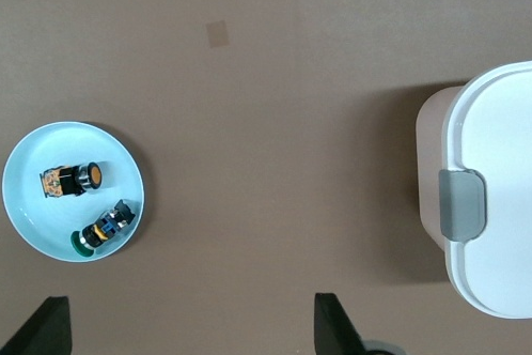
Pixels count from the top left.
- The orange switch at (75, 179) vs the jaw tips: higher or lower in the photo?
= Higher
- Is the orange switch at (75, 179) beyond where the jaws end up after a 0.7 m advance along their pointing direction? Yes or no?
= No
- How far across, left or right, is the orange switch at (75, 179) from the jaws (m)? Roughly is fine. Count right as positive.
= -0.17
